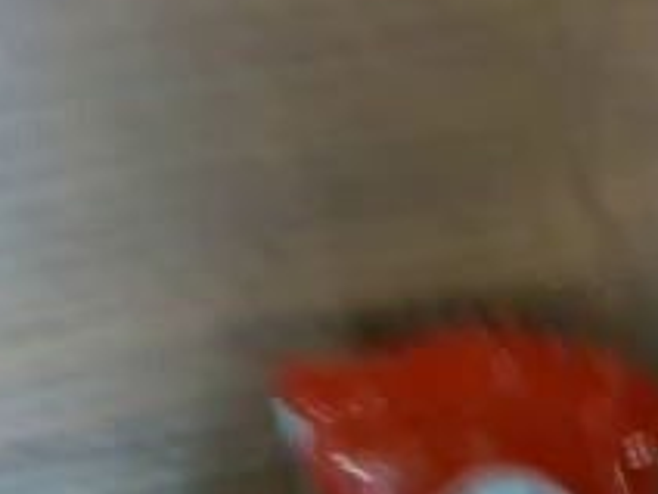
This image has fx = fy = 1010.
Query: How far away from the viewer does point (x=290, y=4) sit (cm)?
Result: Looks like 8.7 cm.
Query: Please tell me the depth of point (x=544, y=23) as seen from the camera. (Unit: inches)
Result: Point (x=544, y=23) sits about 3.3 in away.
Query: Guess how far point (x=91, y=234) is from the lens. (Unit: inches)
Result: 3.7 in from the camera.
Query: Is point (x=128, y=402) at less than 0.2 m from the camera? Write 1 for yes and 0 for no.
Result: 1
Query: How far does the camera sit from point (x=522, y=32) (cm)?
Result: 8.5 cm or so.
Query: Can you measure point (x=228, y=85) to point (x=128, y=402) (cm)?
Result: Close to 3.1 cm.
